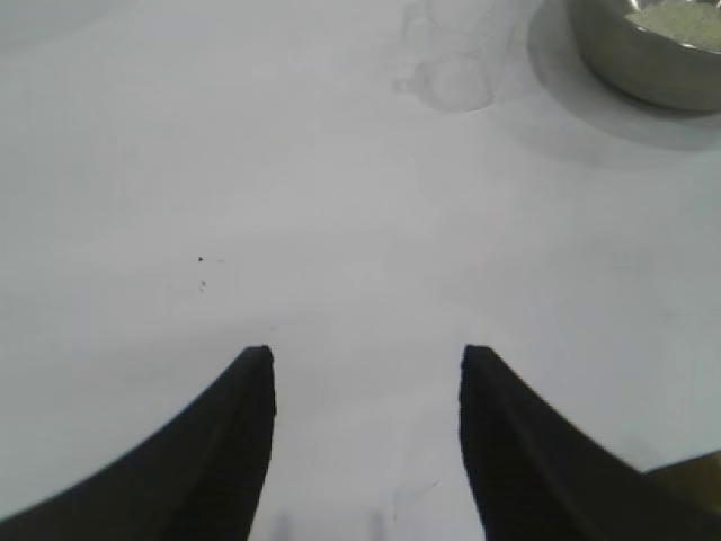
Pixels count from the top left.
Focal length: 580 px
[request] Compute the depth difference, pixel (581,134) minus pixel (423,489). I need it in cm.
[reply] It's 12.2 cm deeper.
[request] Compute the depth difference, pixel (232,162) minus pixel (697,396). I need it in cm.
[reply] It's 10.2 cm deeper.
[request] Please give distance of pixel (697,396) from pixel (638,198). I need it in cm.
[reply] roughly 14.0 cm
[request] Estimate the distance from the camera to pixel (134,176). I need it in cm.
[reply] Roughly 43.7 cm.
[request] 80 cm — is pixel (29,296) closer than that to the camera? Answer yes or no.
[reply] Yes
[request] How far back from the lens is pixel (638,198)? I need it in cm.
[reply] I'd say 40.9 cm.
